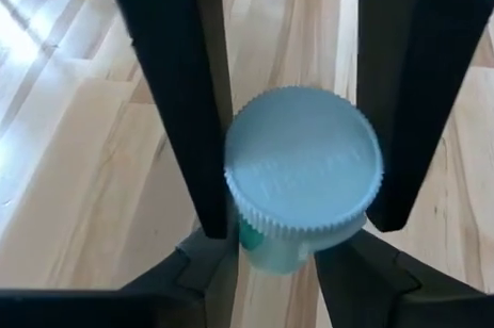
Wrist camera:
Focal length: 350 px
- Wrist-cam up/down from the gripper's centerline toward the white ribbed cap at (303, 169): up
